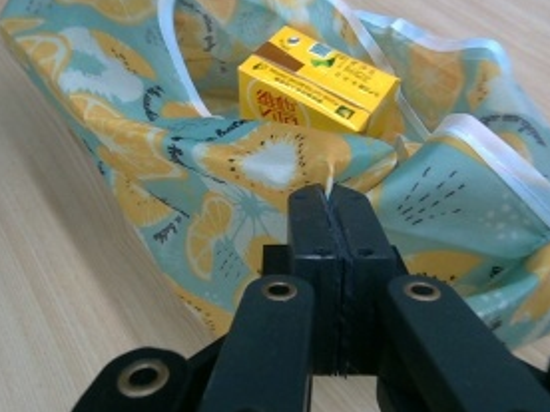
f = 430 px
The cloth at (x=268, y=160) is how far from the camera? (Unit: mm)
Close to 145 millimeters.
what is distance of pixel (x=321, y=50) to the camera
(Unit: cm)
Maybe 19.6 centimeters.
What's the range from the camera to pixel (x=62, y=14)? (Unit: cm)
Around 20.8 centimeters.
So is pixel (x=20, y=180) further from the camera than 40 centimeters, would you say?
no
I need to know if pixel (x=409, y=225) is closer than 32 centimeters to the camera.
yes
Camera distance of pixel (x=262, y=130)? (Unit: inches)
Somewhere near 6.2 inches.
